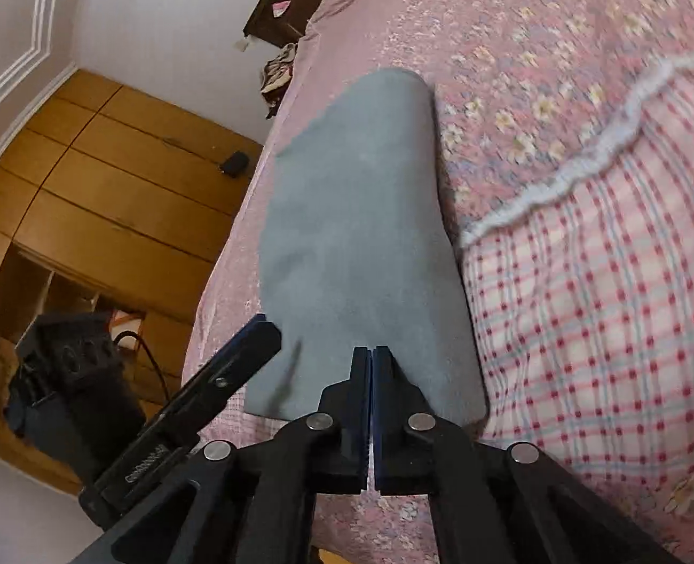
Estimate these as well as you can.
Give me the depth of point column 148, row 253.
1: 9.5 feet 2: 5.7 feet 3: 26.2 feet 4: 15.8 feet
2
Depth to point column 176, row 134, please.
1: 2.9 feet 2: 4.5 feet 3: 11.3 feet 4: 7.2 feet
4
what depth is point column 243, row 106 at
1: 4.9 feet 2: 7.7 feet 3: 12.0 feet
2
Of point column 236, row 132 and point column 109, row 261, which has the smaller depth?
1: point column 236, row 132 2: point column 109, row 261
2
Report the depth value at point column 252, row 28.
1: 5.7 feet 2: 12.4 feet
1
